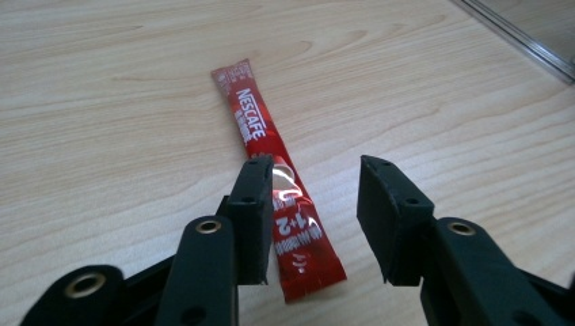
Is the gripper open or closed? Open
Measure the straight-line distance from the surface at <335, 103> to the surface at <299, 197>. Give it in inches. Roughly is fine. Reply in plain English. Roughly 3 in.
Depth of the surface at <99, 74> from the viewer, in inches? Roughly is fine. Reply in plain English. The surface at <99, 74> sits about 8 in away.
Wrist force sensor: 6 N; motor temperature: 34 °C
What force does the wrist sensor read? The wrist force sensor reads 6 N.
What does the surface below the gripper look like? Light wood grain
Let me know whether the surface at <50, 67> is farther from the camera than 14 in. No.
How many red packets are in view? One
